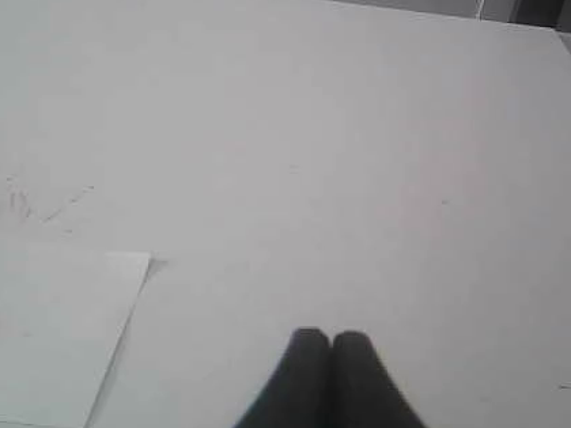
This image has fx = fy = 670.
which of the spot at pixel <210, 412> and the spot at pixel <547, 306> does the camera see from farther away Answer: The spot at pixel <547, 306>
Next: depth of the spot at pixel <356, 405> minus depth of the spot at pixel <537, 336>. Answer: Approximately -245 mm
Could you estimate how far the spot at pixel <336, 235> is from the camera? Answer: Approximately 388 mm
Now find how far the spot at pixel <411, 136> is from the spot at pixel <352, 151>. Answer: Approximately 51 mm
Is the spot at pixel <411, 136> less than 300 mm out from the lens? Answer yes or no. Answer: No
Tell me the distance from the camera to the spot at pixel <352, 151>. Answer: Approximately 459 mm
